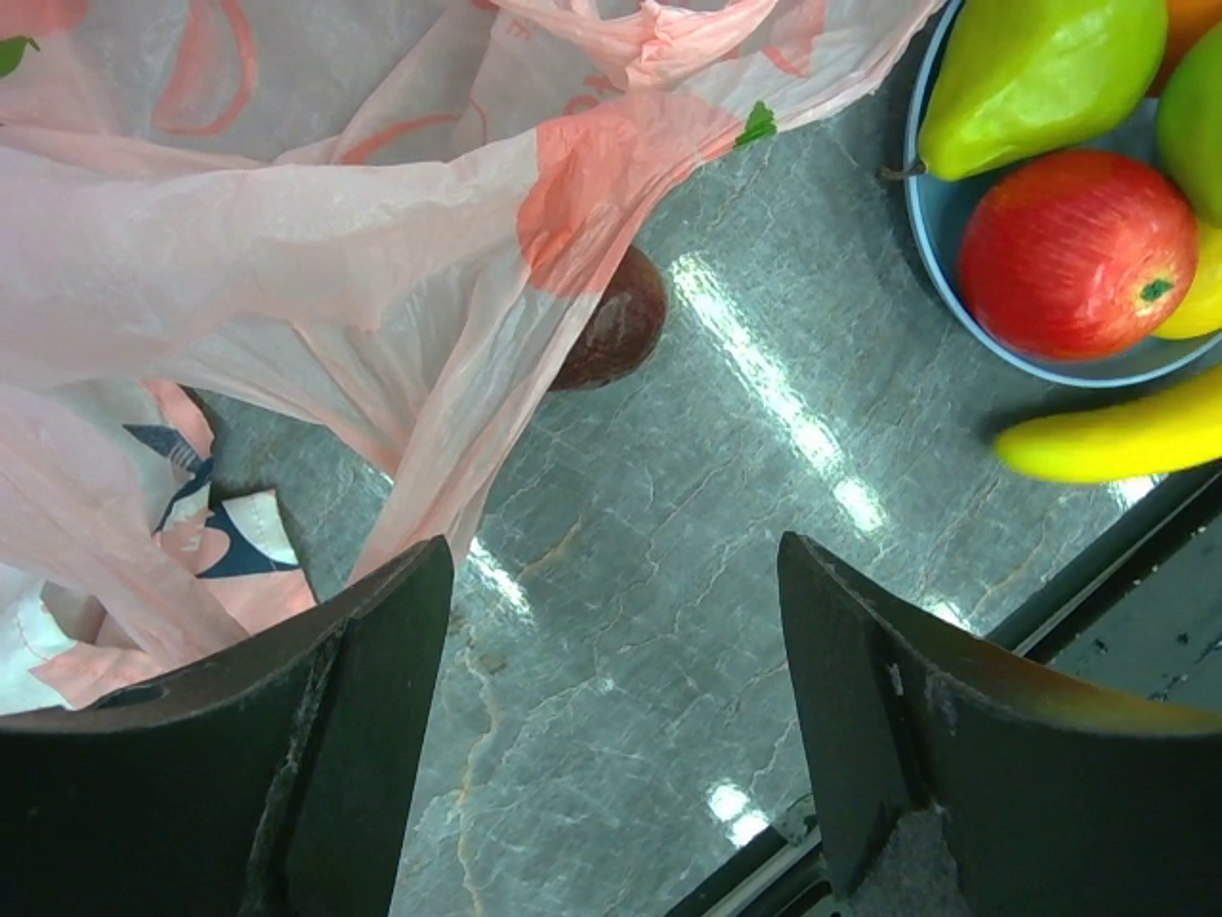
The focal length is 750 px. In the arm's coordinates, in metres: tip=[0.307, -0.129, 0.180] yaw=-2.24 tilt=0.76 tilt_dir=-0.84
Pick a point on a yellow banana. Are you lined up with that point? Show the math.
Yellow banana: pixel (1169, 430)
Spot straight below the gripper: (557, 452)
Offset right in the picture ≈ 0.259 m
Offset up in the picture ≈ 0.007 m
Picture right, in the arm's axes = (cos(yaw), sin(yaw)) = (cos(-2.24), sin(-2.24)) = (-0.620, -0.784)
Picture up, in the arm's axes = (-sin(yaw), cos(yaw)) = (0.784, -0.620)
Move = offset right × picture right + offset up × picture up = 0.259 × (-0.620, -0.784) + 0.007 × (0.784, -0.620) = (-0.155, -0.207) m
New position = tip + move = (0.307, -0.129) + (-0.155, -0.207) = (0.152, -0.336) m
Distance to move = √((-0.155)² + (-0.207)²) = 0.259 m
Lined up (within 0.02 m)? 0.259 ≥ 0.02, so no
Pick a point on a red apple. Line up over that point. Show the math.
Red apple: pixel (1079, 243)
Spot straight below the gripper: (557, 452)
Offset right in the picture ≈ 0.181 m
Offset up in the picture ≈ 0.078 m
Picture right, in the arm's axes = (cos(yaw), sin(yaw)) = (cos(-2.24), sin(-2.24)) = (-0.620, -0.784)
Picture up, in the arm's axes = (-sin(yaw), cos(yaw)) = (0.784, -0.620)
Move = offset right × picture right + offset up × picture up = 0.181 × (-0.620, -0.784) + 0.078 × (0.784, -0.620) = (-0.051, -0.190) m
New position = tip + move = (0.307, -0.129) + (-0.051, -0.190) = (0.256, -0.319) m
Distance to move = √((-0.051)² + (-0.190)²) = 0.197 m
Lined up before the move (within 0.02 m)? 0.197 ≥ 0.02, so no
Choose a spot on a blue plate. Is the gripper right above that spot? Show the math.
Blue plate: pixel (940, 209)
Spot straight below the gripper: (557, 452)
Offset right in the picture ≈ 0.163 m
Offset up in the picture ≈ 0.101 m
Picture right, in the arm's axes = (cos(yaw), sin(yaw)) = (cos(-2.24), sin(-2.24)) = (-0.620, -0.784)
Picture up, in the arm's axes = (-sin(yaw), cos(yaw)) = (0.784, -0.620)
Move = offset right × picture right + offset up × picture up = 0.163 × (-0.620, -0.784) + 0.101 × (0.784, -0.620) = (-0.022, -0.190) m
New position = tip + move = (0.307, -0.129) + (-0.022, -0.190) = (0.285, -0.319) m
Distance to move = √((-0.022)² + (-0.190)²) = 0.191 m
Lined up (within 0.02 m)? 0.191 ≥ 0.02, so no
